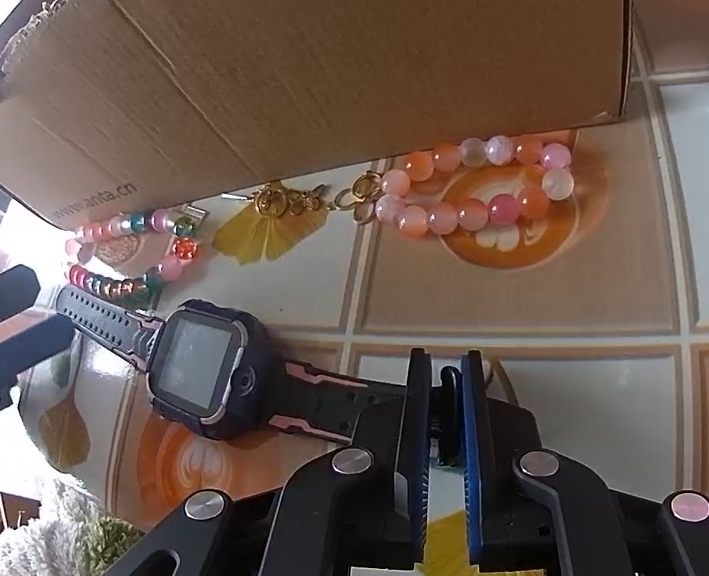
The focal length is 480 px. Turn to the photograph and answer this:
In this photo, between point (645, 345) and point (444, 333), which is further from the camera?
point (444, 333)

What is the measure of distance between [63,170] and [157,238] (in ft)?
0.179

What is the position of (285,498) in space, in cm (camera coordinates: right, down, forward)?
(-1.3, 3.5, 7.6)

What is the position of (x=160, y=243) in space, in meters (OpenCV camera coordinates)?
(-0.084, -0.018, 0.197)

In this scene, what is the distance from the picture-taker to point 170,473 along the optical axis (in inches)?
5.90

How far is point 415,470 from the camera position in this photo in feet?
0.273

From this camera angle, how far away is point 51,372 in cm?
20.4

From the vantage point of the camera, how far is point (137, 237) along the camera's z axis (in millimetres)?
208

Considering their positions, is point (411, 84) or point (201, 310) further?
point (201, 310)

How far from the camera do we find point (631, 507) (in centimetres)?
6.8

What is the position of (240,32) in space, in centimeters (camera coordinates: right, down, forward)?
(-3.4, -6.7, 11.6)

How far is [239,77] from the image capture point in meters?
0.132

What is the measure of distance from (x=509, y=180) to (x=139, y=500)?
0.167m

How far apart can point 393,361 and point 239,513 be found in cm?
6.6

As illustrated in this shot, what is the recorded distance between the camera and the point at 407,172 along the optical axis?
150 mm

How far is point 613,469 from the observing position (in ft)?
0.316

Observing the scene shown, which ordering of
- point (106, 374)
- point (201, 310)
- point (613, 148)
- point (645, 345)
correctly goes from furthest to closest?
point (106, 374), point (201, 310), point (613, 148), point (645, 345)

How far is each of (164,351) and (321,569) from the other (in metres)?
0.111

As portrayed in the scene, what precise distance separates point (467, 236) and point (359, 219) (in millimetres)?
37

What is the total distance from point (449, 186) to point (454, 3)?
2.27 inches

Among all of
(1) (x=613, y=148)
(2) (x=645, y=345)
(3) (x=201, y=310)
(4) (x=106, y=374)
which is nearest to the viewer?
(2) (x=645, y=345)

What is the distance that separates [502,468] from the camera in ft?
0.264

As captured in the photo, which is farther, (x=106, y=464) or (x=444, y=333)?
(x=106, y=464)
